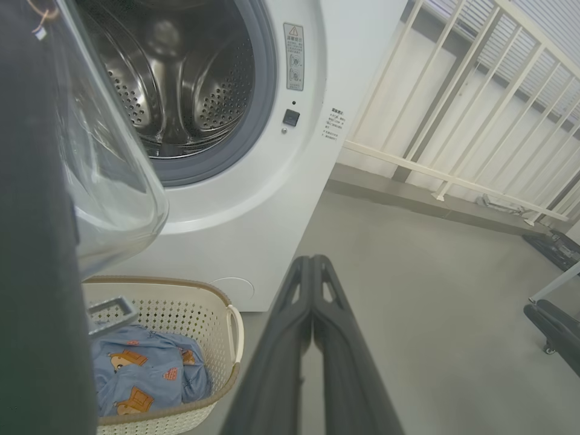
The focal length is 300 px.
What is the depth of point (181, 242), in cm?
48.1
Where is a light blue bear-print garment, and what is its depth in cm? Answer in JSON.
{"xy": [152, 378], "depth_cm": 42.1}
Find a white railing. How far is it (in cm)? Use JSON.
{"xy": [552, 135], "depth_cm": 171.1}
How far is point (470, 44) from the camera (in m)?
1.271
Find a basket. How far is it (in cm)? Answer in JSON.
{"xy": [184, 307], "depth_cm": 52.4}
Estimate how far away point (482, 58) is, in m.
1.297
